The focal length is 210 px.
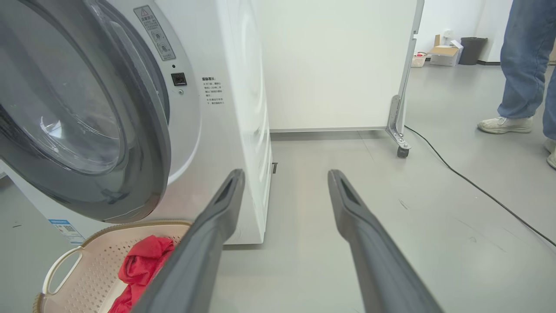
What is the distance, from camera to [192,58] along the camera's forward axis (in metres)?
0.33

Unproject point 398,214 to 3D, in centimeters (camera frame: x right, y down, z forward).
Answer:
(39.4, 13.3, 68.4)

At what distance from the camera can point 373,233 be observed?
7.4 centimetres

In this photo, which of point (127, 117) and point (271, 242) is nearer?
point (127, 117)

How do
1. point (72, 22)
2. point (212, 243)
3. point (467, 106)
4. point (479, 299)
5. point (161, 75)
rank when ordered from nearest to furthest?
point (212, 243), point (72, 22), point (161, 75), point (479, 299), point (467, 106)

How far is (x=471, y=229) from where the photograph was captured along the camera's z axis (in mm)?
606

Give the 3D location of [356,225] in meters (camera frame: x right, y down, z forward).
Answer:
(0.029, 0.020, 0.079)

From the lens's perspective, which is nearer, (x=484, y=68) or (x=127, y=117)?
(x=127, y=117)

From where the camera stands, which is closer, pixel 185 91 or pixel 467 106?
pixel 185 91

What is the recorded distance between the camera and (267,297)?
0.51 metres

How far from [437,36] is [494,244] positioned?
10.751ft

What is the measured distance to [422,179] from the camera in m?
0.81

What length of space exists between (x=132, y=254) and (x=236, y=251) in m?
0.26

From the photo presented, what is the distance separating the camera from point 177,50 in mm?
338

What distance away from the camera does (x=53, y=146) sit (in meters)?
0.43

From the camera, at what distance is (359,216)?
0.269 feet

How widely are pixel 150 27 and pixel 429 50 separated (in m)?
3.63

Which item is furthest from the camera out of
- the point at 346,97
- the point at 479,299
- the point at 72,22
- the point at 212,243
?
the point at 346,97

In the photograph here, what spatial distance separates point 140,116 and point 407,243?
0.69m

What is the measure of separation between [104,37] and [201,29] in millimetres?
130

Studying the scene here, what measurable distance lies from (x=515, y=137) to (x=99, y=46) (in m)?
1.62

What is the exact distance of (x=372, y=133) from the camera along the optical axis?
1.16 metres

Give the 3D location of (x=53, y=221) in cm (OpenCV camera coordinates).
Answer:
(-62.3, 13.5, 56.1)
